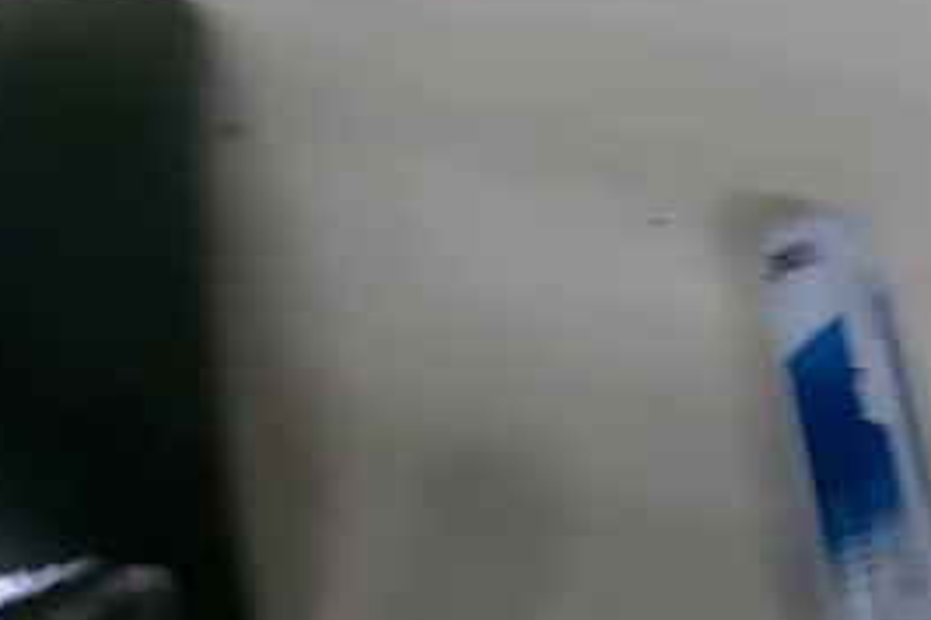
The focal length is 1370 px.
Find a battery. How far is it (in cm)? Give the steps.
Position in the image: (880, 544)
Endpoints: (801, 449), (918, 429)
Apparent size = √((918 - 801)² + (449 - 429)²) = 119 px
Actual size ≈ 1.2 cm
Depth = focal length · actual size / apparent size = 1370 · 1.2 / 119 = 13.8 cm
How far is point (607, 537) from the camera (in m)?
0.152
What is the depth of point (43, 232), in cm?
14.2
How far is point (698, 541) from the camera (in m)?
0.151
